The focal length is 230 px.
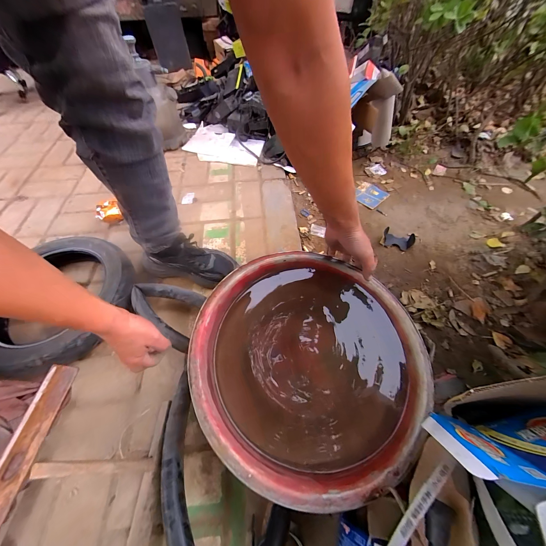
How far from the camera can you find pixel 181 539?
1.073 feet

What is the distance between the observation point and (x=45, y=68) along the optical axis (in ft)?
0.891

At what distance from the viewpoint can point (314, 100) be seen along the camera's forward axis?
0.238 meters

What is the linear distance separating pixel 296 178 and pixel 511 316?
75.8cm

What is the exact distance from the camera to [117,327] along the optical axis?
1.100 feet

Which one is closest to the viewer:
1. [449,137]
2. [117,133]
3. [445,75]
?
[117,133]

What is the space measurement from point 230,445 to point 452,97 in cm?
153.9

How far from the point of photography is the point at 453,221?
0.749 meters

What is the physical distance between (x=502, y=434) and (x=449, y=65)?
1602mm

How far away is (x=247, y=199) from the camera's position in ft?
2.657

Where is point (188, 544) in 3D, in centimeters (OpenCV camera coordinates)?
(-11.8, 37.9, 32.5)

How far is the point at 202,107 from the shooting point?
1127 mm

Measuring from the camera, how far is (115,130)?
36.1 centimetres

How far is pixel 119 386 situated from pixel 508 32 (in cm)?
196.5

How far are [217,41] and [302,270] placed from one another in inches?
64.41

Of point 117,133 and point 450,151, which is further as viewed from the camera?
point 450,151

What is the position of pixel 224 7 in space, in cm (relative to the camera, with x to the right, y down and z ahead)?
(-28.0, -153.3, 134.5)

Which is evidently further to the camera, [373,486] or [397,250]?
[397,250]

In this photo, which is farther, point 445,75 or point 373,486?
point 445,75

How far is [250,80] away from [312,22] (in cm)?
109.5

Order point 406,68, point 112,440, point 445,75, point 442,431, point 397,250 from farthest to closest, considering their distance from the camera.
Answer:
point 445,75 > point 406,68 > point 397,250 > point 112,440 > point 442,431

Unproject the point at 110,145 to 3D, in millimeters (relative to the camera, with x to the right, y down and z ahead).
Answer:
(-256, -201, 367)

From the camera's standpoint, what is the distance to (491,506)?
18.7 centimetres
